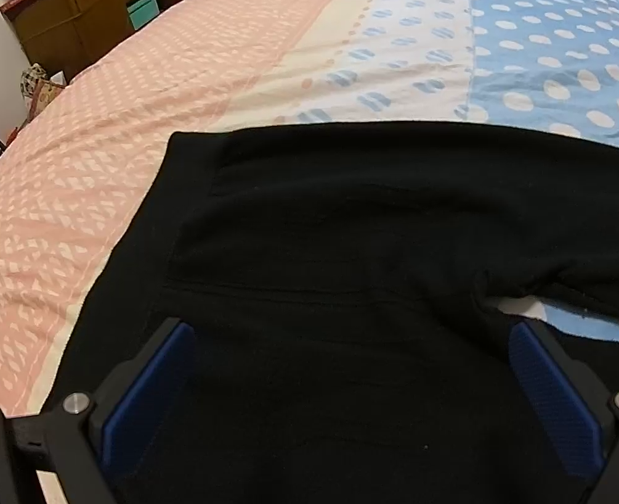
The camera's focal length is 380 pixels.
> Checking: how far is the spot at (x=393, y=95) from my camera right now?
0.31 m
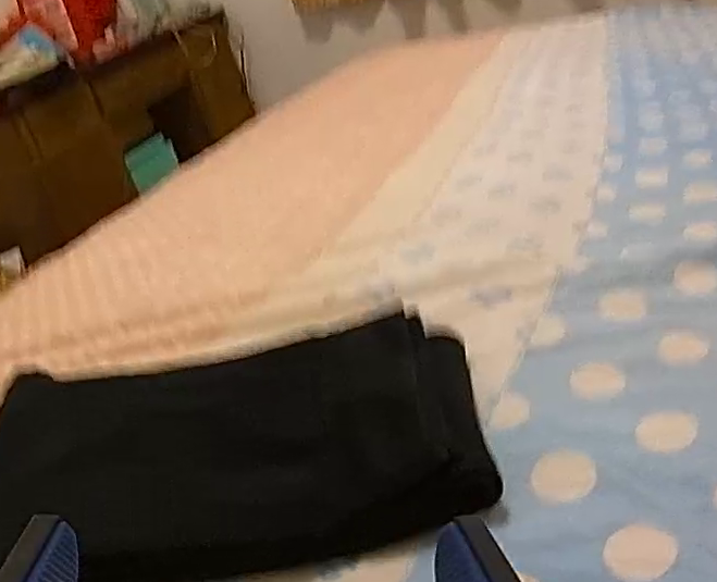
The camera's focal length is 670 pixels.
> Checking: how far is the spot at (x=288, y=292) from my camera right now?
0.49 m
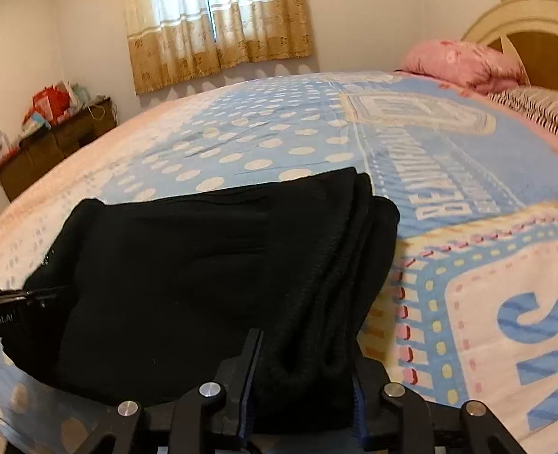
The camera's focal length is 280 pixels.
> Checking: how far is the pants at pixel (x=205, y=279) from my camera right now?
0.14 m
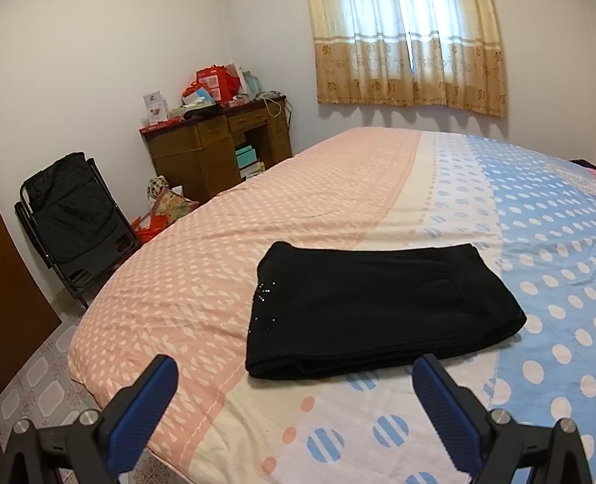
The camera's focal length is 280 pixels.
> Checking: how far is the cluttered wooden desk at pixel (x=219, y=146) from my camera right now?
1.71 m
